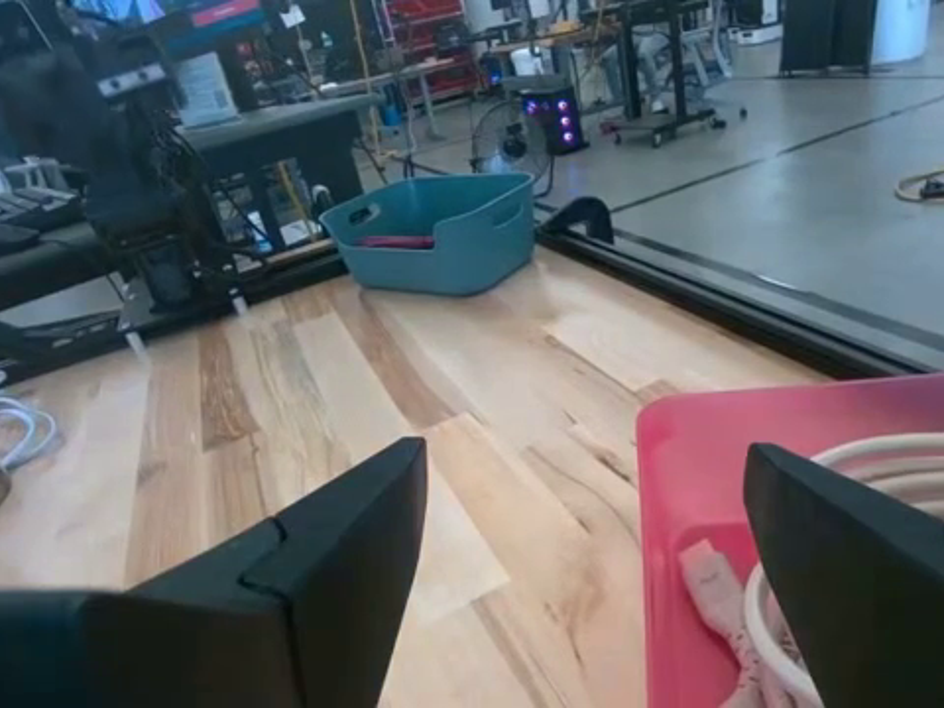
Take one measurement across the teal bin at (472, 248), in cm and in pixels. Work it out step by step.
Physical size ≈ 21.1 cm
Edges: (333, 239), (532, 232)
Size in the image = √((532 − 333)² + (239 − 232)²) = 199 px
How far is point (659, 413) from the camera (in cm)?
27.2
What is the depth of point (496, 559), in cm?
30.5
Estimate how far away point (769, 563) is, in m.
0.10
